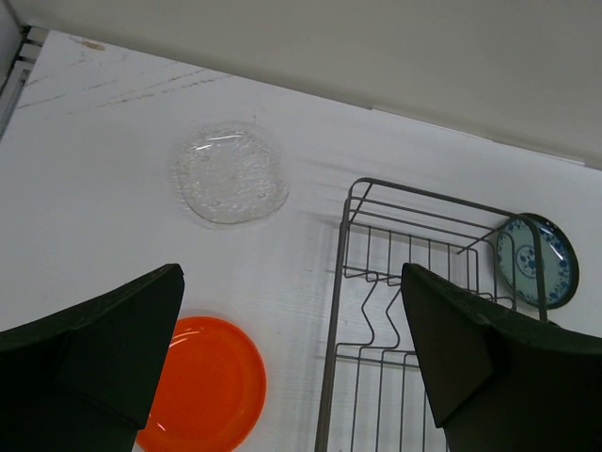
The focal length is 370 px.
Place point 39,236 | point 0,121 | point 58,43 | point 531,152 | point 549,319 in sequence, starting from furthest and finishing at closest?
point 531,152 → point 549,319 → point 58,43 → point 0,121 → point 39,236

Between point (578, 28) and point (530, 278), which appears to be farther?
point (530, 278)

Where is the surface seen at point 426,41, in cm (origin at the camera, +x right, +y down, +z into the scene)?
(15.8, -24.3, 46.8)

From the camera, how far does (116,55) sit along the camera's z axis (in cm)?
50.9

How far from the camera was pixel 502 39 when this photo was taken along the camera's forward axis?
1.482 ft

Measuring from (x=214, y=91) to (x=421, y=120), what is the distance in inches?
13.08

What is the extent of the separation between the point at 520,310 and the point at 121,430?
0.579m

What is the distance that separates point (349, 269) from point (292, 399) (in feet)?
0.580

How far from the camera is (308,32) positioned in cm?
47.4

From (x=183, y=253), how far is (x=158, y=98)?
224 millimetres

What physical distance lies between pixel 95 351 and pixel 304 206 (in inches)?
16.85

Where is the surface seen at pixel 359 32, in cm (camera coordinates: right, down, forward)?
(7.2, -25.3, 46.6)

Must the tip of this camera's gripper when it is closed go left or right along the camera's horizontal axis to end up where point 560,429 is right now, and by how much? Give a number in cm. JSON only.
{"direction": "right", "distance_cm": 5.0}

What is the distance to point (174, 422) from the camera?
0.392 metres

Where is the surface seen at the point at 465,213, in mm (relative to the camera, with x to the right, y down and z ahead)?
(251, -28, 570)

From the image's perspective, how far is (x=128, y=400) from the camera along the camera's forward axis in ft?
0.345

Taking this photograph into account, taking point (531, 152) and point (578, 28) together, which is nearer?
point (578, 28)

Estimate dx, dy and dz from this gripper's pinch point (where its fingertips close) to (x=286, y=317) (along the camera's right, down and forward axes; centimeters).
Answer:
(-1.6, 9.1, 30.9)

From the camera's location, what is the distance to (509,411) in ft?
0.239

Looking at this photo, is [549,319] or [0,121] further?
[549,319]

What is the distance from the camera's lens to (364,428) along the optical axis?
44.0cm

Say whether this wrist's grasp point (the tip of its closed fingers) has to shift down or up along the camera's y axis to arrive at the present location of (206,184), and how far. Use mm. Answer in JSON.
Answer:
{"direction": "up", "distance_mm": 78}

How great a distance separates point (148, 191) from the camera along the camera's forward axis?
1.521 feet

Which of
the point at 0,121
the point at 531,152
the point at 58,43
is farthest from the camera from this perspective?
the point at 531,152

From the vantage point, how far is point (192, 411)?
0.399 meters

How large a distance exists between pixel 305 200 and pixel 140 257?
0.733 feet

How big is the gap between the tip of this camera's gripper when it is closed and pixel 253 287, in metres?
0.320
